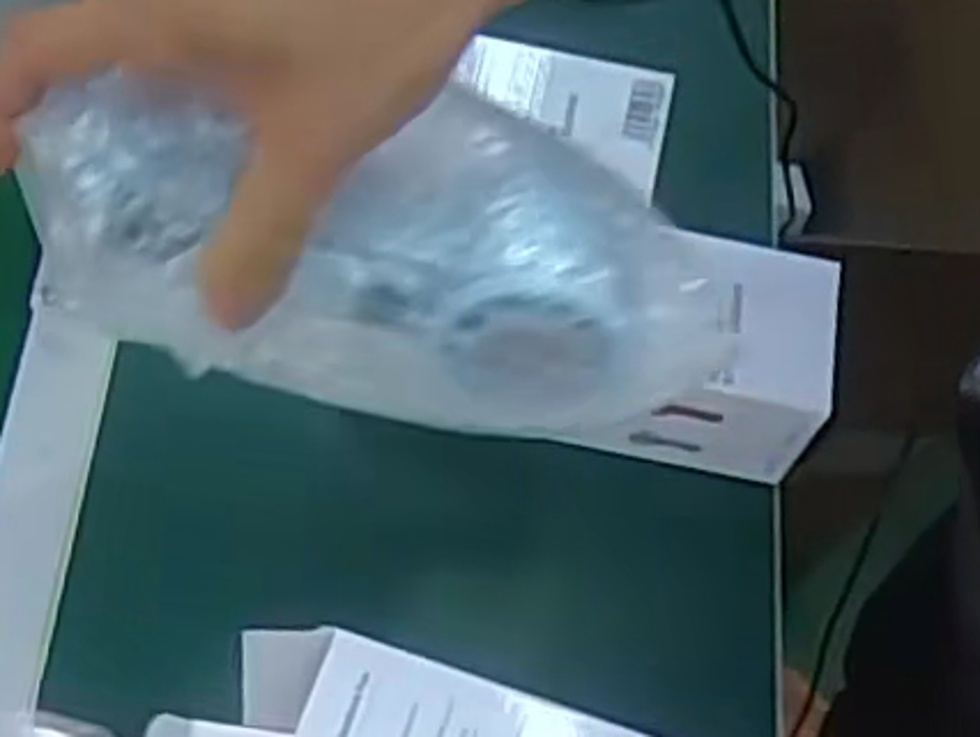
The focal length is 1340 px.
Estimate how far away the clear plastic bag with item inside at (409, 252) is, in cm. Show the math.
Edge pixels: (42, 247), (701, 265)
Actual span ~ 18.3 cm
Span in pixels = sqrt((701 - 42)**2 + (265 - 247)**2) = 659 px
Distance = focal length * actual span / span in pixels = 1340 * 18.3 / 659 = 37.2 cm
